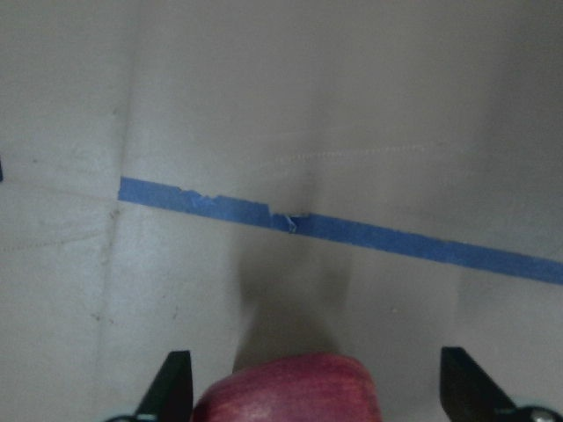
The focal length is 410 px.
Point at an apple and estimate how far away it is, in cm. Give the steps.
Pixel: (315, 387)
Edge pixels: (210, 387), (374, 387)
Apparent span = 374 - 210 = 164 px
True span ~ 6.0 cm
Distance = focal length * true span / apparent span = 410 * 6.0 / 164 = 15.0 cm
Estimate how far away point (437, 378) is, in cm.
17.5
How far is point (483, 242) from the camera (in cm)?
15.8
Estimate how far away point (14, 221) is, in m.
0.163
